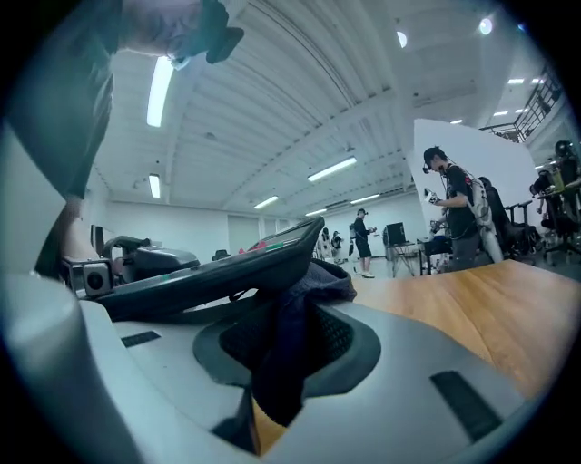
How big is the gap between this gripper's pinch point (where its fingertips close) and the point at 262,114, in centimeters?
238.3

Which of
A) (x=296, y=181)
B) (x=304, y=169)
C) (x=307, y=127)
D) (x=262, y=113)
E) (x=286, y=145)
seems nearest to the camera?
(x=262, y=113)

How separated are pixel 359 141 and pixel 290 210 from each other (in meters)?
3.46

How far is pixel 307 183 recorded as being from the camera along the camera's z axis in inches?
163.90

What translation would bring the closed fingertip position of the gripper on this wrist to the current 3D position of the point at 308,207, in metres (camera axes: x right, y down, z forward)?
(0.767, -0.920, 5.192)

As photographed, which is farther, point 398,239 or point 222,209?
point 222,209

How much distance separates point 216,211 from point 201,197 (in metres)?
1.01

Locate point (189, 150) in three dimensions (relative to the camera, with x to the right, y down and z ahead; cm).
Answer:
(-186.4, -146.9, 202.5)

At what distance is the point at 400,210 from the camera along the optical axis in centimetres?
433.3

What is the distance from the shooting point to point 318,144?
2.45 metres

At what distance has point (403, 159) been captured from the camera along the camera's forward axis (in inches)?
99.81

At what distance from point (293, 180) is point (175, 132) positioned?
3.09 meters

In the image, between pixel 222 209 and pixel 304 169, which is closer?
pixel 304 169

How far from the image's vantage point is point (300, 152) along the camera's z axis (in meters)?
2.41

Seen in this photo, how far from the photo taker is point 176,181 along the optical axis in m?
2.83

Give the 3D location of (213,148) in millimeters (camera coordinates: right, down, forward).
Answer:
(-1398, -1512, 2149)

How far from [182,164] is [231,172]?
114.2cm

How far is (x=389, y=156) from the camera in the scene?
2.73m

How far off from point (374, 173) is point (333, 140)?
7.263ft

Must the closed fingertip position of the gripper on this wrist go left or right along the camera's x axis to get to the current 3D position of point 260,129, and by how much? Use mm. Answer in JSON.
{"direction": "left", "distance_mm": 467}

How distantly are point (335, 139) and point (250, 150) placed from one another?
5.538 ft

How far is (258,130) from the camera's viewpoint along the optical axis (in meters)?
1.98

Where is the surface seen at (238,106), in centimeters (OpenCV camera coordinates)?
(-69.8, -169.9, 145.0)

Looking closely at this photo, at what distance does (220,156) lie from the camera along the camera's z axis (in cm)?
241.8

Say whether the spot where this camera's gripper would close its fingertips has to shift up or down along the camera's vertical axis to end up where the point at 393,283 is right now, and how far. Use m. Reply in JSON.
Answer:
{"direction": "down", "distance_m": 0.228}

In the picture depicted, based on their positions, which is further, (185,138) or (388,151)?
(388,151)

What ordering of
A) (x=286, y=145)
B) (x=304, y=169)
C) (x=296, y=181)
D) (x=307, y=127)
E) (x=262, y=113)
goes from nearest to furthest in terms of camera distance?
1. (x=262, y=113)
2. (x=307, y=127)
3. (x=286, y=145)
4. (x=304, y=169)
5. (x=296, y=181)
